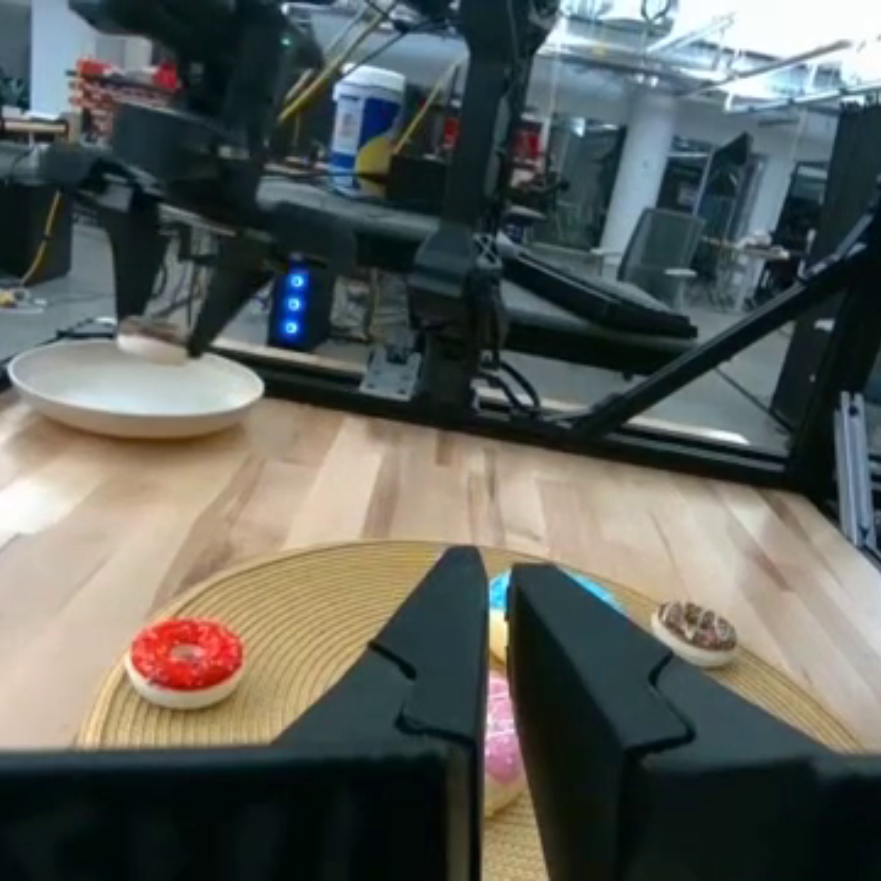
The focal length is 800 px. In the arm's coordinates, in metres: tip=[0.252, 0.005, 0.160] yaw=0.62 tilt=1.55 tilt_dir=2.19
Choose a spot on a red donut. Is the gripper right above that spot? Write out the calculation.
Red donut: pixel (184, 659)
Spot straight below the gripper: below the image
Gap right in the image ≈ -0.087 m
Gap up in the image ≈ 0.183 m
Image right, in the arm's axes = (cos(yaw), sin(yaw)) = (cos(0.62), sin(0.62)) = (0.814, 0.581)
Image up, in the arm's axes = (-sin(yaw), cos(yaw)) = (-0.581, 0.814)
Move = gap right × image right + gap up × image up = -0.087 × (0.814, 0.581) + 0.183 × (-0.581, 0.814) = (-0.177, 0.098) m
Goal = tip + move = (0.252, 0.005) + (-0.177, 0.098) = (0.075, 0.103) m
Length of the move = √((-0.177)² + 0.098²) = 0.202 m
Lined up (within 0.02 m)? 0.202 ≥ 0.02, so no
